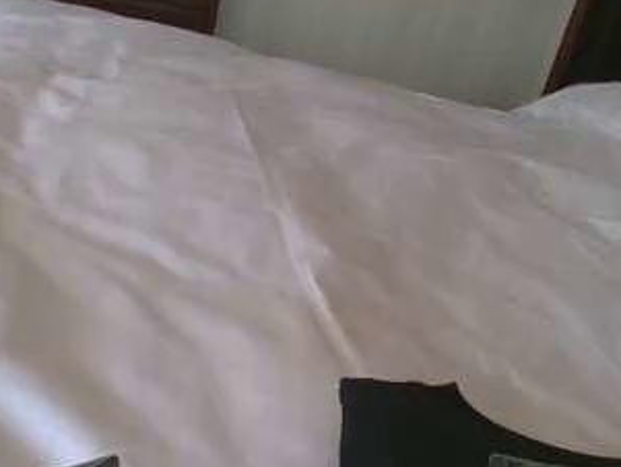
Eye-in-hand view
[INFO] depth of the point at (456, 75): 360.0 cm
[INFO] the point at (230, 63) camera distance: 119.1 cm
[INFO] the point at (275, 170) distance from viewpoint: 74.4 cm
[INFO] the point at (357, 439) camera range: 31.2 cm
